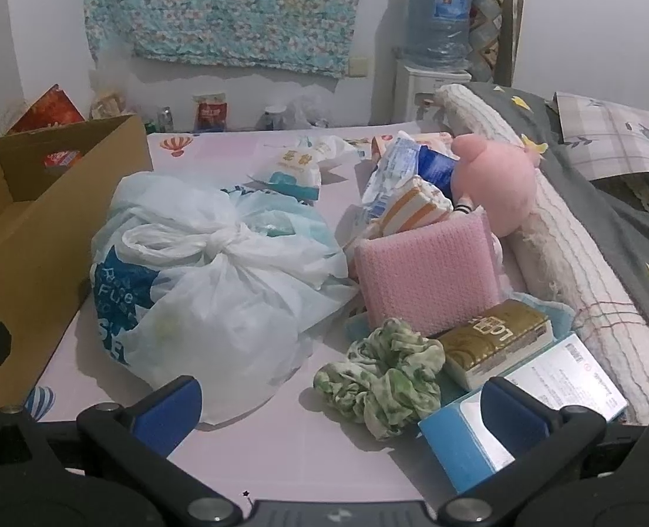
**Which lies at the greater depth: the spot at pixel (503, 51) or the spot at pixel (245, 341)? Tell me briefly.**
The spot at pixel (503, 51) is more distant.

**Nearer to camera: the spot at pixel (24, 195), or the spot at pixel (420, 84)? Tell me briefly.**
The spot at pixel (24, 195).

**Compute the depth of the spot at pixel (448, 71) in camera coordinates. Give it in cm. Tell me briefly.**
Roughly 171.1 centimeters.

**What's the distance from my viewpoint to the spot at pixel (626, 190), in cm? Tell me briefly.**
It's 49.3 centimeters away.

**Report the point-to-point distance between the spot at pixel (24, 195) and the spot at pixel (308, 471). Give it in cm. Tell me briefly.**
Around 57.9 centimeters, point to point.

